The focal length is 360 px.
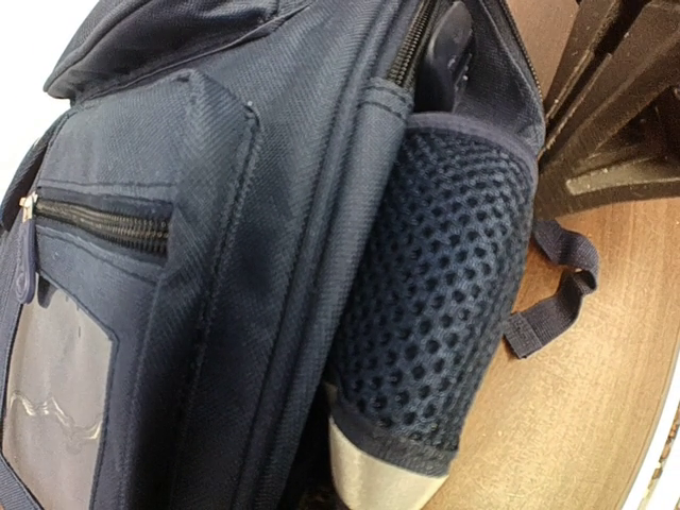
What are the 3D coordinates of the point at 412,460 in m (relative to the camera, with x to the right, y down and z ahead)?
(0.010, 0.031, 0.050)

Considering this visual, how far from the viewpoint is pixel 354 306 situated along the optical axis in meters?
0.065

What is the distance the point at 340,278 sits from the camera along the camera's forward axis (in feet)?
0.209

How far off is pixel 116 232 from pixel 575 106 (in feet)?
0.410

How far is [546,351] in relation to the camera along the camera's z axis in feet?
0.571

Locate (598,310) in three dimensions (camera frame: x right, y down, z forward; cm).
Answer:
(14.7, 2.6, 17.5)

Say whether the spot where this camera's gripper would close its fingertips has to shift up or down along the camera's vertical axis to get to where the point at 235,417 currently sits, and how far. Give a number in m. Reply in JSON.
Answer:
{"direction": "up", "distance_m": 0.025}

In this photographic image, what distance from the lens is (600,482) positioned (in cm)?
13.8

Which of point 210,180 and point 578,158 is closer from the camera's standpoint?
point 210,180

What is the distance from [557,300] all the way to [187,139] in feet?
0.645

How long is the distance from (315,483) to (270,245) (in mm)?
47

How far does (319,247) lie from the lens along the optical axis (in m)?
0.066

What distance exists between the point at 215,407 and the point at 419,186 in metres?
0.056

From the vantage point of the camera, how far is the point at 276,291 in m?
0.064

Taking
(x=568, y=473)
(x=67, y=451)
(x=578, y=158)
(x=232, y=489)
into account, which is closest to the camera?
(x=232, y=489)

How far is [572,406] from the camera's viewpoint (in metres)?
0.159

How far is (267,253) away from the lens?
0.214ft

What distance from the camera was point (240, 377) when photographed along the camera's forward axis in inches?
2.41

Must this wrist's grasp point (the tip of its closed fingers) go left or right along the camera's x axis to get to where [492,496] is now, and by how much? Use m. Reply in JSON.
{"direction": "right", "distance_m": 0.074}

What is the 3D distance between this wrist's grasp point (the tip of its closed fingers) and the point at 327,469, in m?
0.036

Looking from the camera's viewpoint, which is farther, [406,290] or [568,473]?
[568,473]

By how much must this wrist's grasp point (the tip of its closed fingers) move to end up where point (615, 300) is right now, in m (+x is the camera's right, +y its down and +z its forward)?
(0.160, -0.032, 0.081)

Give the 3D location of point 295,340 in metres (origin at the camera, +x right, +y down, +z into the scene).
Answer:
(-0.009, 0.013, 0.063)

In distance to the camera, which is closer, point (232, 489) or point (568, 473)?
point (232, 489)

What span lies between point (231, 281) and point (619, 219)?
24.2cm

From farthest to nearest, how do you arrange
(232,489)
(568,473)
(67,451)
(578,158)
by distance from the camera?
(67,451) > (568,473) > (578,158) > (232,489)
